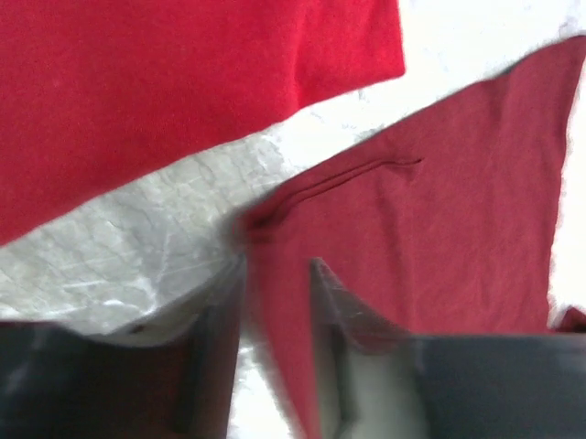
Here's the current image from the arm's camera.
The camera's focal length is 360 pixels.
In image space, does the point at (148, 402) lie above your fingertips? No
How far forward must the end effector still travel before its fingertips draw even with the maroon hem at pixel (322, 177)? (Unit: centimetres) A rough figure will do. 7 centimetres
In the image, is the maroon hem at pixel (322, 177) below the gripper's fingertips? No
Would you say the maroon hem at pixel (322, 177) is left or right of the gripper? Right
